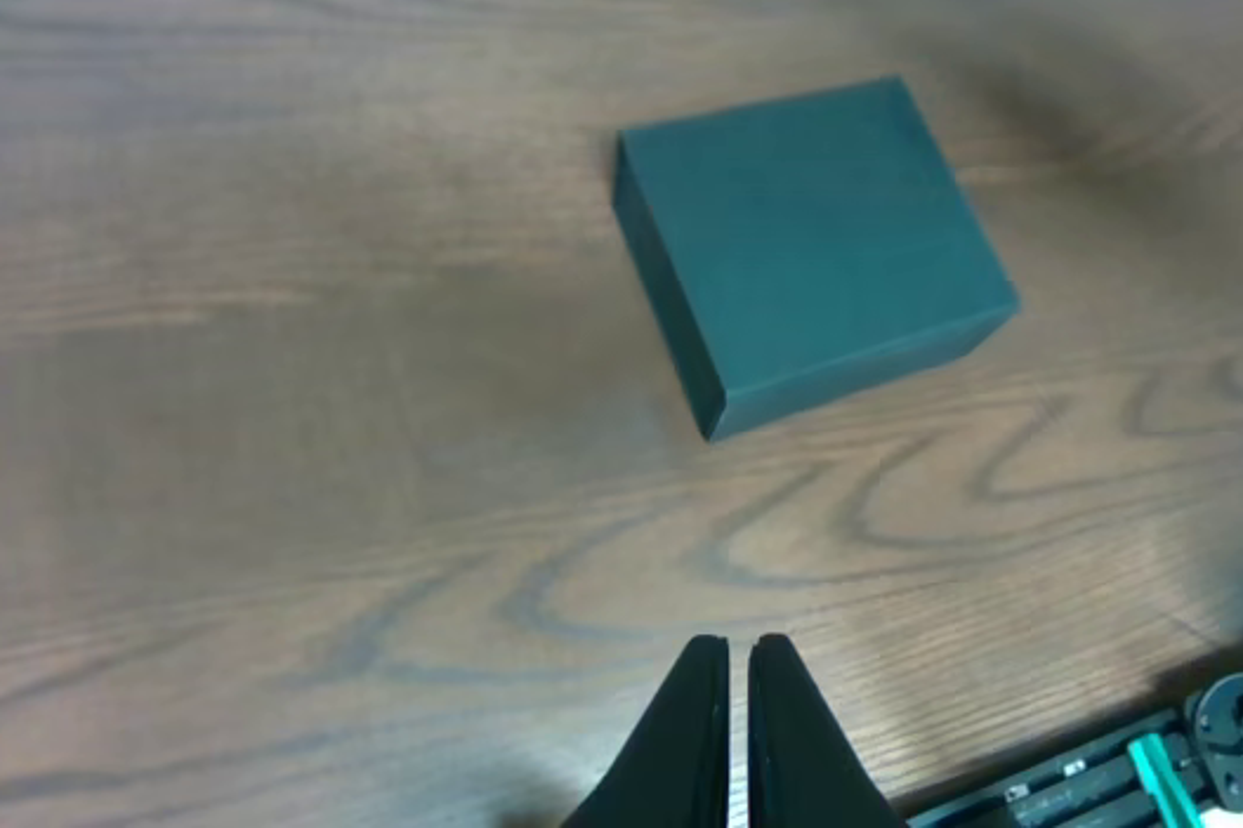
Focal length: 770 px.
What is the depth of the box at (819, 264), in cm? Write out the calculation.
True size ≈ 19.0 cm
Edges: (765, 102), (861, 388)
Size in pixels = √((861 - 765)² + (388 - 102)²) = 302 px
Distance = focal length · true size / size in pixels = 770 · 19.0 / 302 = 48.4 cm
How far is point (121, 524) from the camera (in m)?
0.41
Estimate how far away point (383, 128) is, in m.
0.52
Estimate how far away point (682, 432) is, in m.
0.49
